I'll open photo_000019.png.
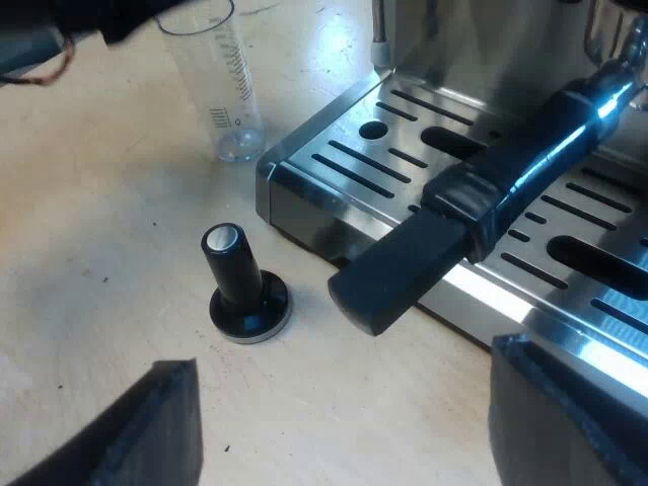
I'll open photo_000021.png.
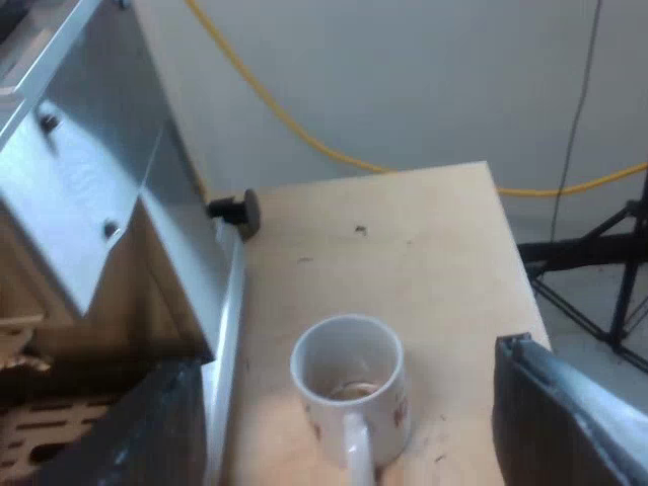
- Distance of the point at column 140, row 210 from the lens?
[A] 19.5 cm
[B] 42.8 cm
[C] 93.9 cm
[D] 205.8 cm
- B
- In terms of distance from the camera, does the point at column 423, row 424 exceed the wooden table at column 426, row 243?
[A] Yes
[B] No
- B
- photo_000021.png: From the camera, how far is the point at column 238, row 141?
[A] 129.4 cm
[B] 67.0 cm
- A
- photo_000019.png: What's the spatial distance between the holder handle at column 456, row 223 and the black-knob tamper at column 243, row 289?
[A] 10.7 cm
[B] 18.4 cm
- B
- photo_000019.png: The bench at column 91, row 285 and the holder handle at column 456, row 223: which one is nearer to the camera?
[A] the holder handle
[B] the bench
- A
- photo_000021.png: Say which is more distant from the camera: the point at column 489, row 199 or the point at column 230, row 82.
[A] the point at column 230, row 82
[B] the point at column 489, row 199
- A
